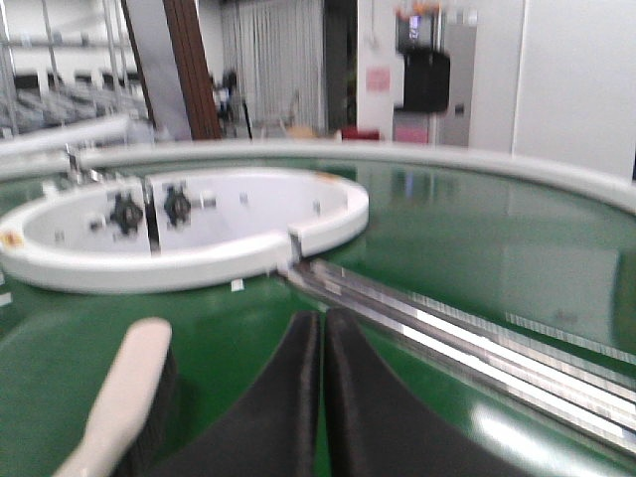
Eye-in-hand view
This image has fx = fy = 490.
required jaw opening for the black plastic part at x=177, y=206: 2.2 inches.
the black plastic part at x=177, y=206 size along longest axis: 3.5 inches.
